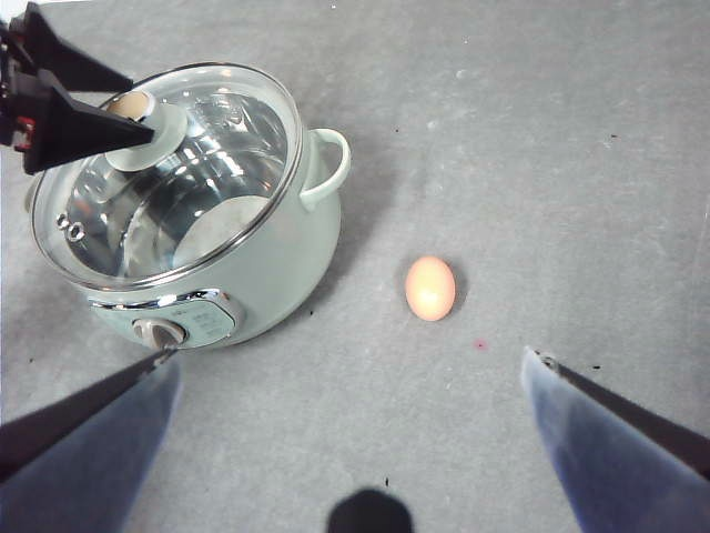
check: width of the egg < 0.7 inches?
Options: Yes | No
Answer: No
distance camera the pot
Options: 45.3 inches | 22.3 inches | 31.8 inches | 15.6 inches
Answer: 15.6 inches
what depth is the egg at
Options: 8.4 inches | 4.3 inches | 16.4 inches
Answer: 16.4 inches
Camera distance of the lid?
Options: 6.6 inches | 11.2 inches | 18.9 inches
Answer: 18.9 inches
